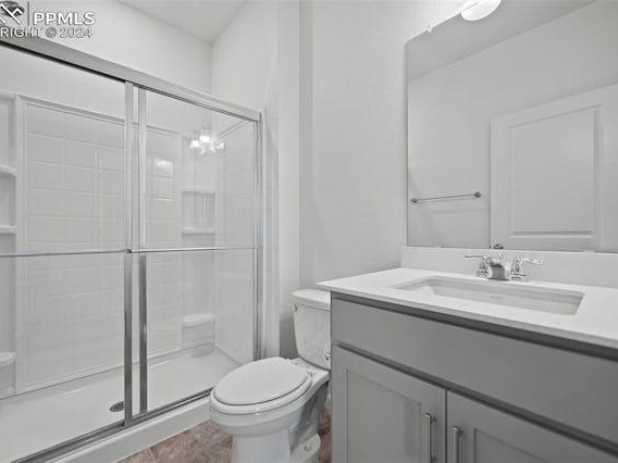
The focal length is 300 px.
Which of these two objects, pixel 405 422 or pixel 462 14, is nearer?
pixel 405 422

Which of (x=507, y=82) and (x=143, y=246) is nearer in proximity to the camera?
(x=507, y=82)

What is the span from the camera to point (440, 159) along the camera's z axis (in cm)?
138

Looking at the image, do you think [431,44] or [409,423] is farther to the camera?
[431,44]

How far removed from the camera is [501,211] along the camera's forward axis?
3.92ft

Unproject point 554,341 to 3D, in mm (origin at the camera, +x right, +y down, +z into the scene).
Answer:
(501, 226, 608)

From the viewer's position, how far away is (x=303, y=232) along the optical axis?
6.64 feet

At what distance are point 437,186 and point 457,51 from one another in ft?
1.97

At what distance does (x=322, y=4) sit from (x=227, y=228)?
1551 millimetres

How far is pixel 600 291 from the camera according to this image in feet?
2.96

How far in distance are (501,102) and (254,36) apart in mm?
1735

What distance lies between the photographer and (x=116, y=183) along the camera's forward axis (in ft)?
5.57

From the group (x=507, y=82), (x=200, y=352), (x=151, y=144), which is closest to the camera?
(x=507, y=82)

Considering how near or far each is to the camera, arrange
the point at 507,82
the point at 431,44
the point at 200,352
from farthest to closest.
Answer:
the point at 200,352 > the point at 431,44 > the point at 507,82

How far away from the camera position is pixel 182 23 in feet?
7.94

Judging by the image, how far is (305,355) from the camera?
1603 mm

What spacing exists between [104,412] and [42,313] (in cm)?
70

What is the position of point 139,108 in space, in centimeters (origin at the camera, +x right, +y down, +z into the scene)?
(-89, -65, 155)

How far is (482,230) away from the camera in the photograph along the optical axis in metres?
1.24

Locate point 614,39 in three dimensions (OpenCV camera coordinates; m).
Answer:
(0.99, -0.62, 0.97)

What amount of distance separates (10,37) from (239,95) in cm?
133

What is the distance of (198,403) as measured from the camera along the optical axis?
65.4 inches

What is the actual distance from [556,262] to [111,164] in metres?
2.18
